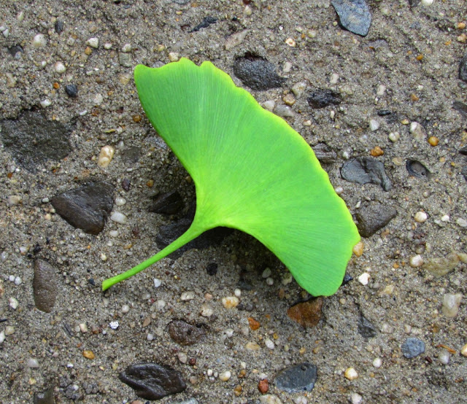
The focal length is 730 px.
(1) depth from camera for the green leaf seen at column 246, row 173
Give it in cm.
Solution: 16.4
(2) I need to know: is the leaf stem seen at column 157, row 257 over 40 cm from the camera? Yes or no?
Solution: No
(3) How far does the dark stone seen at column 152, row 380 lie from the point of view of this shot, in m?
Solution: 0.175
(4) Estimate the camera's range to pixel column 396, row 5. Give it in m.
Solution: 0.187
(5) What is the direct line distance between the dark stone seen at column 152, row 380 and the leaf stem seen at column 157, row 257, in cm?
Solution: 3.0
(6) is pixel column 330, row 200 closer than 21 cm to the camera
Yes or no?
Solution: Yes
